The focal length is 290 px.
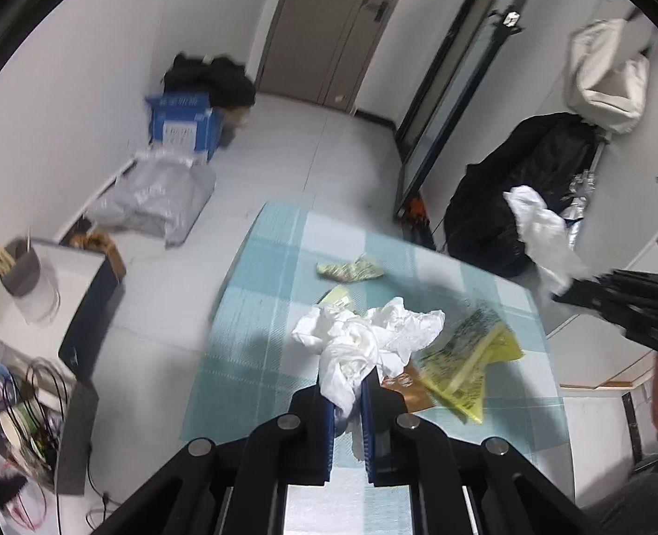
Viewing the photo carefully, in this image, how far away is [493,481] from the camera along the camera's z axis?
4.5cm

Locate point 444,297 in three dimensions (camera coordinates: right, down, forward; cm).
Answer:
(13.7, 3.4, 32.1)

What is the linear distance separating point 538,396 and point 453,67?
1.709 meters

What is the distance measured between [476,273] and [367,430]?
36.3cm

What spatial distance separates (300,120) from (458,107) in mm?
1208

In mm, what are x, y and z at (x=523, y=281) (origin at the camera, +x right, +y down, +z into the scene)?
(446, 22, 553)

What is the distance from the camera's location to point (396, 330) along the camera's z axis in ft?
0.381

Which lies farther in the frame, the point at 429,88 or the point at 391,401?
the point at 429,88

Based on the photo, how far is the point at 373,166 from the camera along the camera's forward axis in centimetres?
150.4

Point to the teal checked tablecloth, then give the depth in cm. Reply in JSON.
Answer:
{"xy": [262, 314], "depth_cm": 23.9}

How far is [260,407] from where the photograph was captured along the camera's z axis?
187 mm

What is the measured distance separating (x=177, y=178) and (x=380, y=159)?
3.883ft

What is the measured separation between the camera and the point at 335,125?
1.819 metres

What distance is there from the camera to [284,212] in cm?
33.7

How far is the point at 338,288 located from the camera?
0.867 ft

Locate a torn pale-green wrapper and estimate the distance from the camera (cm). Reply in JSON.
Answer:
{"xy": [351, 270], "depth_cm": 28.7}

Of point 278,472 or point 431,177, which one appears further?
point 431,177

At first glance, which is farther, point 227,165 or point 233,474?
point 227,165

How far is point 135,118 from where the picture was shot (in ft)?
2.555
